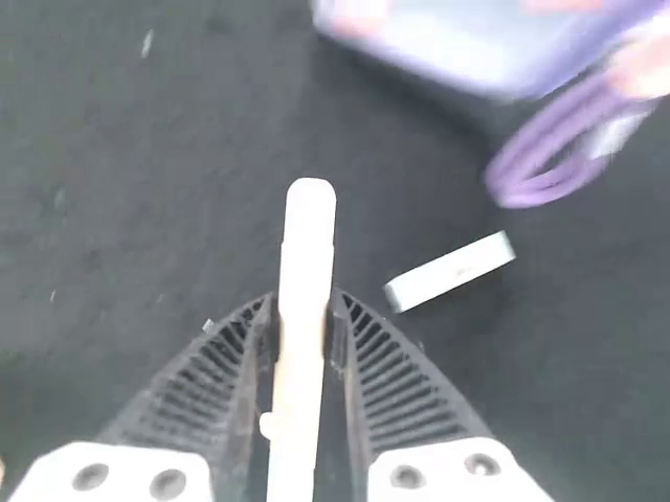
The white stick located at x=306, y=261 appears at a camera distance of 13.2 cm.
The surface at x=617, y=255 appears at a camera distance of 25.9 cm.
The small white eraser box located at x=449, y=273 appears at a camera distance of 23.3 cm.
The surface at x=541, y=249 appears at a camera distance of 25.5 cm.
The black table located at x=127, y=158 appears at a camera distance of 23.4 cm.
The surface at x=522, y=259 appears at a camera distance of 25.2 cm.
